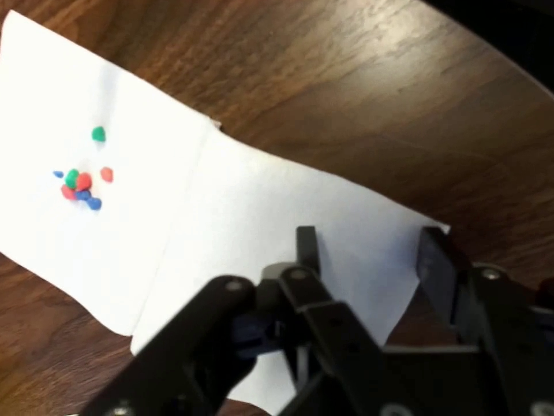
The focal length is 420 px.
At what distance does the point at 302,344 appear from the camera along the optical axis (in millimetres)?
103

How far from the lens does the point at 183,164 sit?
192 millimetres

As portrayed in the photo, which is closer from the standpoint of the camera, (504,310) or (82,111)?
(504,310)

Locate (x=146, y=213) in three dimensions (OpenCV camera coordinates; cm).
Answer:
(-6.2, 0.3, 20.3)

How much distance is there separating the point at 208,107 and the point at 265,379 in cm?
12.8

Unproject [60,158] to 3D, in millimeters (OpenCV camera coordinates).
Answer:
(-105, -24, 210)

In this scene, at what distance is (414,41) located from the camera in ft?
0.506

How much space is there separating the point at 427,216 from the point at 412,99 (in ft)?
0.151

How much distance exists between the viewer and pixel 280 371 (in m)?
0.198

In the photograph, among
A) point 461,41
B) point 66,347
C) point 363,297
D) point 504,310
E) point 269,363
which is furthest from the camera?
point 66,347

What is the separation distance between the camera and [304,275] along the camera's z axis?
0.409 feet

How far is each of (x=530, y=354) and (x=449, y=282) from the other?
4.9 cm

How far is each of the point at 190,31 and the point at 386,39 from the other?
0.263 feet

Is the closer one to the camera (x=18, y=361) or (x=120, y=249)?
(x=120, y=249)

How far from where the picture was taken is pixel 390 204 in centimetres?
16.9

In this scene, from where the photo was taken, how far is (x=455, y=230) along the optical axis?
0.164m

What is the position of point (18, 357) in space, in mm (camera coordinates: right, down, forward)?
(-149, 86, 249)

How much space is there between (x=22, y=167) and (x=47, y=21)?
7.2 centimetres

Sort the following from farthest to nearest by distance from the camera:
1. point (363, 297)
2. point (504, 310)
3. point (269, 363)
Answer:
point (269, 363)
point (363, 297)
point (504, 310)

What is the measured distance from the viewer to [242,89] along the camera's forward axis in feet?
0.580

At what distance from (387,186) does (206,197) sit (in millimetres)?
79

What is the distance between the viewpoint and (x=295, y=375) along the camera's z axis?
114 millimetres

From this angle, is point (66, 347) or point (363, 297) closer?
point (363, 297)
